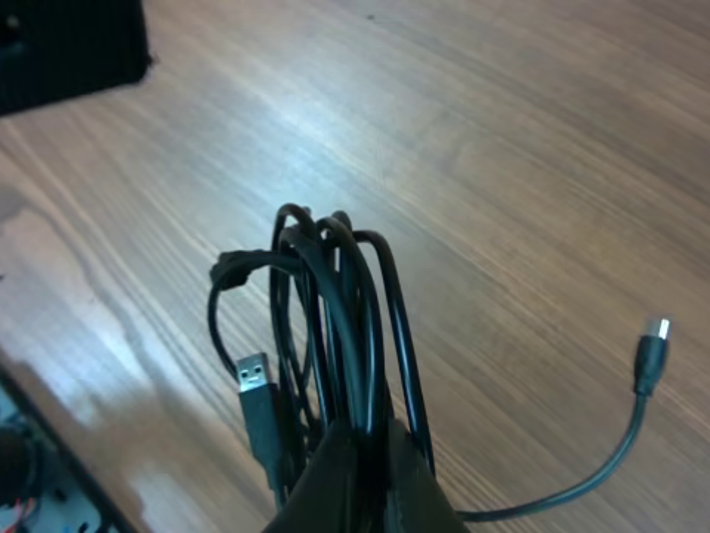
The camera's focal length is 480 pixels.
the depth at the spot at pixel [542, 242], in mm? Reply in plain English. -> Measured from the camera, the spot at pixel [542, 242] is 396 millimeters away.
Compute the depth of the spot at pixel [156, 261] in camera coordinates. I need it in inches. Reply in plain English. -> Seen from the camera, the spot at pixel [156, 261] lies at a depth of 18.2 inches.
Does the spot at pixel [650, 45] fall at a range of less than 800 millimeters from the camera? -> yep
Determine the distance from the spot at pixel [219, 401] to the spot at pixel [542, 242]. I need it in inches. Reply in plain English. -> The spot at pixel [542, 242] lies at a distance from the spot at pixel [219, 401] of about 12.0 inches.
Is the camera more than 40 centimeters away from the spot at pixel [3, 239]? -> yep
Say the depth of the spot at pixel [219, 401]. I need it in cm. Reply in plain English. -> Along the camera's viewing axis, the spot at pixel [219, 401] is 41.6 centimeters out.
